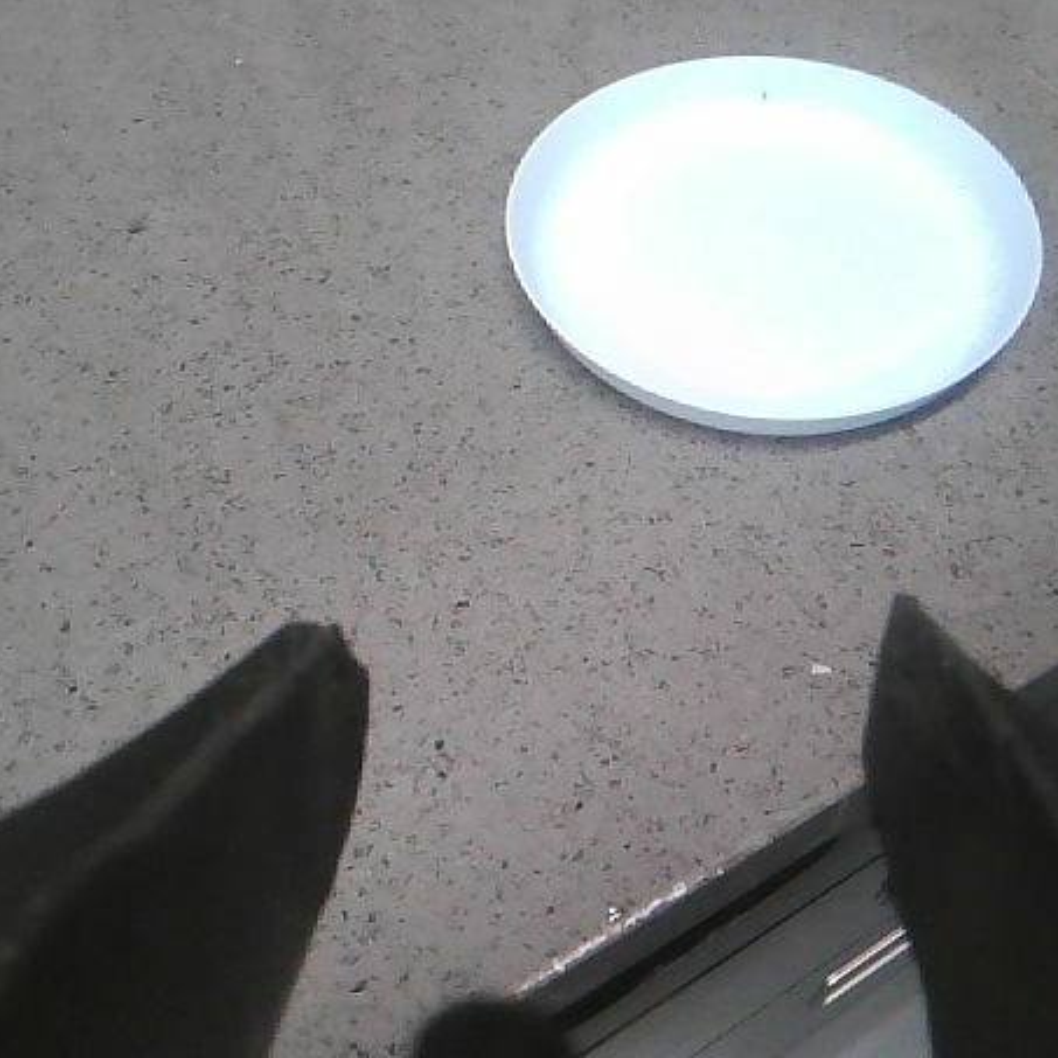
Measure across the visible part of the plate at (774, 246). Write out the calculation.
Real size ≈ 17.7 cm
Edges: (510, 245), (1040, 245)
Size in the image = 1040 - 510 = 530 px
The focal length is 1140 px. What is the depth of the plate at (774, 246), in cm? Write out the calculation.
Depth = focal length * real size / size in the image = 1140 * 17.7 / 530 = 38.1 cm
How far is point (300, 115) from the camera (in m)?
0.450
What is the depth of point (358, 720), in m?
0.118
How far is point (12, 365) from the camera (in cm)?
37.2
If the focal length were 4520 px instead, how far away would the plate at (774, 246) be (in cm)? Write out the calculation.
Depth = focal length * real size / size in the image = 4520 * 17.7 / 530 = 151.0 cm
